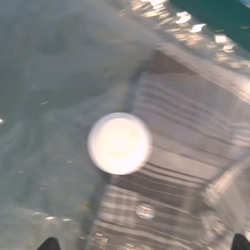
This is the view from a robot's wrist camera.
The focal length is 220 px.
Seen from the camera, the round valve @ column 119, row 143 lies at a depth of 220 mm.
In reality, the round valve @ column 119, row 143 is 66 mm wide.
